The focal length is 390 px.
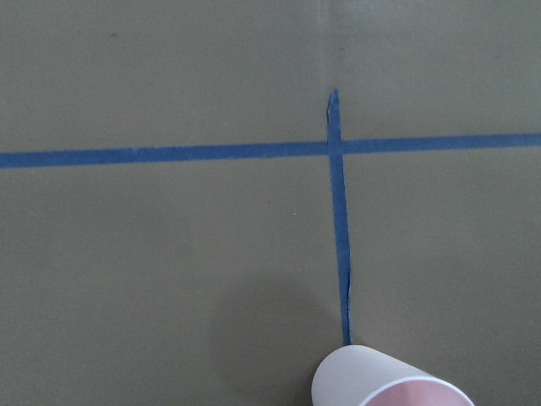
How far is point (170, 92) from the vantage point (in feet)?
0.856

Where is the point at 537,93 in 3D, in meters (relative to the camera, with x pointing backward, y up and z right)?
(-0.305, 0.087, 0.208)

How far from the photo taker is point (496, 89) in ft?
0.983

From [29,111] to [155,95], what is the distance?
0.256 feet

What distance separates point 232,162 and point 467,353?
0.717 ft

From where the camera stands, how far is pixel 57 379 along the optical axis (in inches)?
9.55

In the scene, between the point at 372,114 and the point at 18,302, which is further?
the point at 372,114

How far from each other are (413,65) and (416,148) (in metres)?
0.062

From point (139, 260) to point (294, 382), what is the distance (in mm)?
131

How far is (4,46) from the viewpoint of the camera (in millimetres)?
246

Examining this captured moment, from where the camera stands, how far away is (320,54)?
27.9 centimetres

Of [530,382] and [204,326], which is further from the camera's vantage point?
[530,382]

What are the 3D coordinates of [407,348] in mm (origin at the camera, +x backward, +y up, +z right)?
(-279, -102, 97)

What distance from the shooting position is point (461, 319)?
28.7 cm

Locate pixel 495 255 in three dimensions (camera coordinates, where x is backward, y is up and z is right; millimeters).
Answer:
(-294, -38, 168)

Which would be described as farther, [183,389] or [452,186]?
[452,186]

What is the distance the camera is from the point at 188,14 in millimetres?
265

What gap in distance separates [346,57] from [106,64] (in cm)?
16.3

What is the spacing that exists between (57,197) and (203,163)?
0.307 feet

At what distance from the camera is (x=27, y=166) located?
0.245 m

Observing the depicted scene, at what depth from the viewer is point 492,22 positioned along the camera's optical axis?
302 mm
